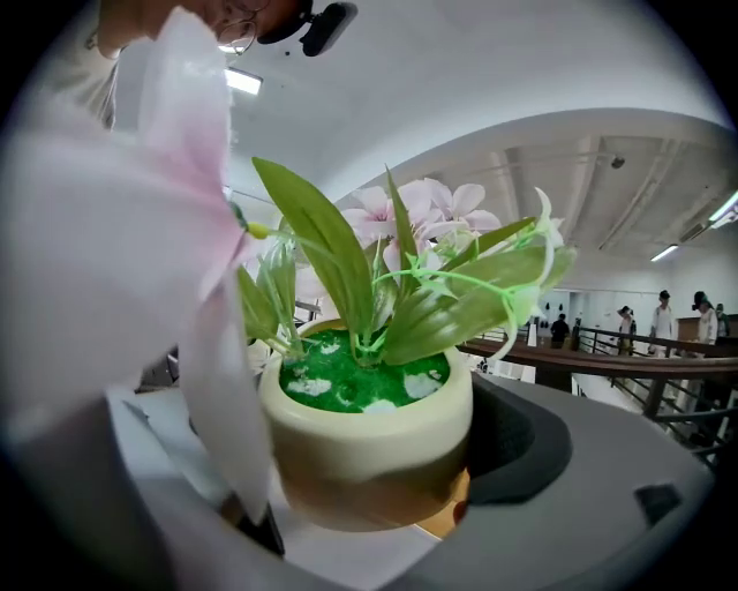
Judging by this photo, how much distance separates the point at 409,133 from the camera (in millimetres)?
1075

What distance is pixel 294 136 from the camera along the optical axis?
2153mm

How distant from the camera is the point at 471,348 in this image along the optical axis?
0.68 m

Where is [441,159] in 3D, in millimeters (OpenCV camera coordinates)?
(473, -884, 964)

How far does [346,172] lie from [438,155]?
1145 mm

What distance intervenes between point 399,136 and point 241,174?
215.1 centimetres

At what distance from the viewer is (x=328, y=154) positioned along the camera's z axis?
2326mm

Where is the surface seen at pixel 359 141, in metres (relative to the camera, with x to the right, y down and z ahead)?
(-0.133, -1.755, 1.673)

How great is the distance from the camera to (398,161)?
3.654 feet

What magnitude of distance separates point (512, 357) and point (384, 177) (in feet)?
4.75

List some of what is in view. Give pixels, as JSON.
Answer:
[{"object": "cream pot", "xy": [370, 439]}]

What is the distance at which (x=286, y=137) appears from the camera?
209.4cm

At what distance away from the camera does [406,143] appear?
1082 mm

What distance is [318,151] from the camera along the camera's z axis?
2.48m
